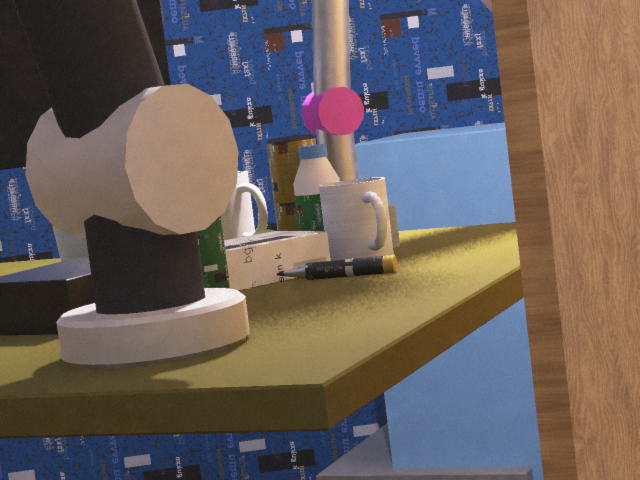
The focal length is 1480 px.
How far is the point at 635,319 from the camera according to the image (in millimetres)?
1028

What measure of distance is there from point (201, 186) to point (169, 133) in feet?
0.157

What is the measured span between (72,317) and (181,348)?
0.096m

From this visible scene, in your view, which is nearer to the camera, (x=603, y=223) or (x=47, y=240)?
(x=603, y=223)

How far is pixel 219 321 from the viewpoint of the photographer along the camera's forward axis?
3.523 feet

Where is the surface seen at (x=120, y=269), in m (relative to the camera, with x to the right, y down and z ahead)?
(-0.145, 0.022, 1.077)

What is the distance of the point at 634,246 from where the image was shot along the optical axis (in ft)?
3.423

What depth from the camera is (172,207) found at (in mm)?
1060

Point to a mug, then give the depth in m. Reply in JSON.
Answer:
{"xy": [356, 218], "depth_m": 1.476}

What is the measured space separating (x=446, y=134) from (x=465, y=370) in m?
0.502

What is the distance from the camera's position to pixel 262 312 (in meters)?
1.247

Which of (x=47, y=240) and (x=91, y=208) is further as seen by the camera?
(x=47, y=240)

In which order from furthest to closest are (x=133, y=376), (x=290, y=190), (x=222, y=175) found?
(x=290, y=190)
(x=222, y=175)
(x=133, y=376)

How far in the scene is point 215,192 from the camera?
1090mm

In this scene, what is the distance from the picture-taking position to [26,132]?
150.7cm

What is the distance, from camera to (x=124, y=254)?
1.075 m

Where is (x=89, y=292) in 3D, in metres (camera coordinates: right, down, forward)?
(-0.199, 0.045, 1.274)

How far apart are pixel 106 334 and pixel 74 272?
25.7cm
